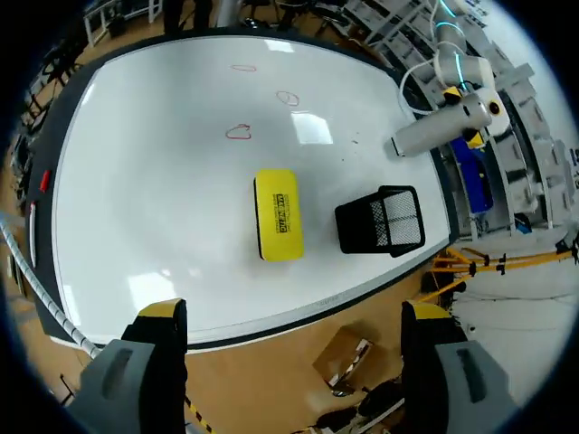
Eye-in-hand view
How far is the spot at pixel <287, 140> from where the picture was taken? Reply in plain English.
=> The z-distance from the camera to the spot at pixel <287, 140> is 10.6 inches.
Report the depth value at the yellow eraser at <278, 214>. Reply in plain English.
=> The camera is separated from the yellow eraser at <278, 214> by 8.6 inches.
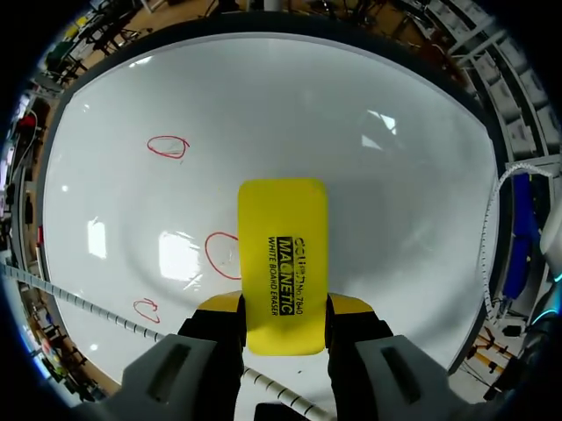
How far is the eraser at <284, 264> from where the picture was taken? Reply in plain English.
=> The z-distance from the camera to the eraser at <284, 264> is 3.5 inches.
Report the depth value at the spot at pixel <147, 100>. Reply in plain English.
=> The camera is separated from the spot at pixel <147, 100> by 5.1 inches.
